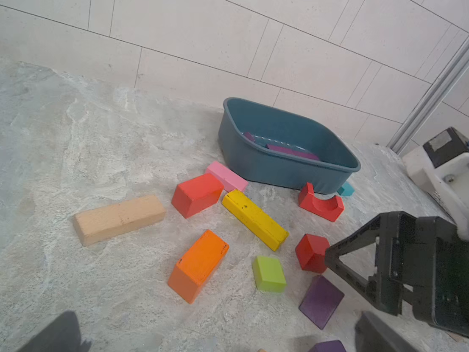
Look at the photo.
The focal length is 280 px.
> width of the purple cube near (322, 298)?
The purple cube near (322, 298): about 4 cm.
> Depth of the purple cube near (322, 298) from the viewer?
Close to 32 cm.
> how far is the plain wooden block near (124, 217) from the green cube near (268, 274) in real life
17 cm or so.
